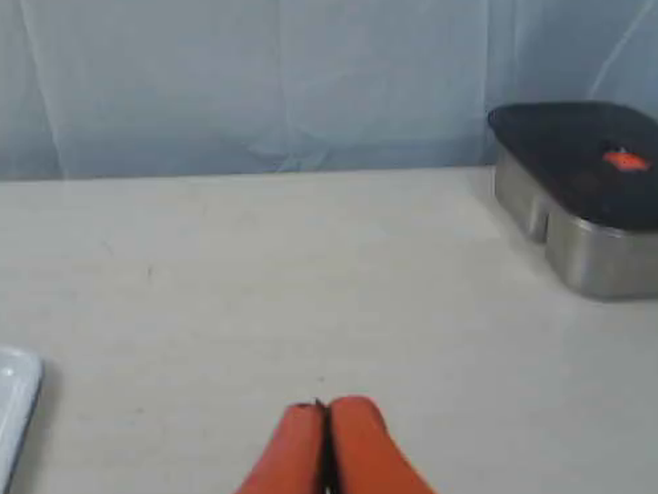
Q1. How much more forward travel do the fingers need to be level with the black lid at pixel column 618, row 197?
A1. About 36.7 centimeters.

Q2. How far across, left or right, is the black lid at pixel column 618, row 197 from the jaws?
A2. 21.7 centimeters right.

